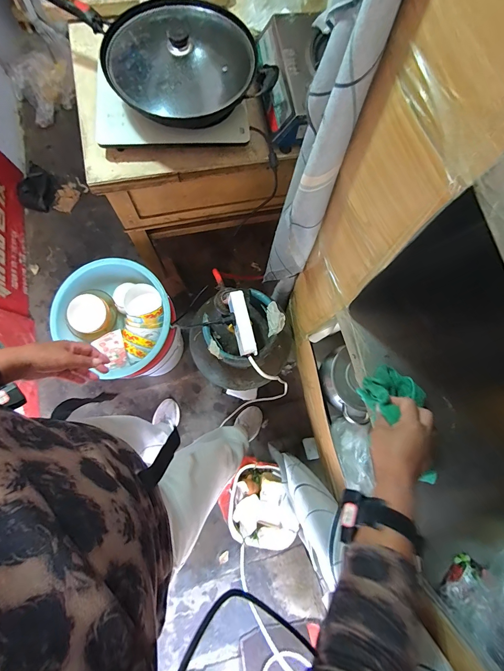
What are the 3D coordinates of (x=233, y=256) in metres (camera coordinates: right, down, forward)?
(-0.092, -0.387, 1.480)

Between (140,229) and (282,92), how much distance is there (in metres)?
0.542

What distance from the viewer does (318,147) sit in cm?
37.2

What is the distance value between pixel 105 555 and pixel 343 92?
0.453m

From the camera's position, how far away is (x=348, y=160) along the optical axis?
0.386 m

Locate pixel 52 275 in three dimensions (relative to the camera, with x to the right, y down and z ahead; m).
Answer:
(-0.958, -0.288, 1.442)

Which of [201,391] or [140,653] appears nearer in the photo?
[140,653]

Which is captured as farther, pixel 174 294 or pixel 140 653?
pixel 174 294

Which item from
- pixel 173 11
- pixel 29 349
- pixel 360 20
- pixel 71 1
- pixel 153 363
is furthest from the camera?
pixel 153 363

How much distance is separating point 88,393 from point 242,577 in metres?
0.982

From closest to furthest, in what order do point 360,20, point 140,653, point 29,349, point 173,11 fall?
point 140,653 < point 360,20 < point 29,349 < point 173,11

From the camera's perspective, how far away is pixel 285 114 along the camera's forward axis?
69.1 centimetres

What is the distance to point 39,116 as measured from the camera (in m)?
1.481

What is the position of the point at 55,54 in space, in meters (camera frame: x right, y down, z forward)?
(-0.999, -1.429, 1.489)

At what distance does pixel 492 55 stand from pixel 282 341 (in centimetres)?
73.1

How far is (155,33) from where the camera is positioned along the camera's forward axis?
0.669 metres

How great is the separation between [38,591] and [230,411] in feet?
3.925

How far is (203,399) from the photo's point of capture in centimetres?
137.1

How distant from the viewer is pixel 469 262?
0.771m

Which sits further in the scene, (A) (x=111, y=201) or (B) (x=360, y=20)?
(A) (x=111, y=201)

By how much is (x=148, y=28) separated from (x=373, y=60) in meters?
0.673

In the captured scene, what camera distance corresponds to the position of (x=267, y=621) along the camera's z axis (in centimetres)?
122.8

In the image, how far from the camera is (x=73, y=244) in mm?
1466
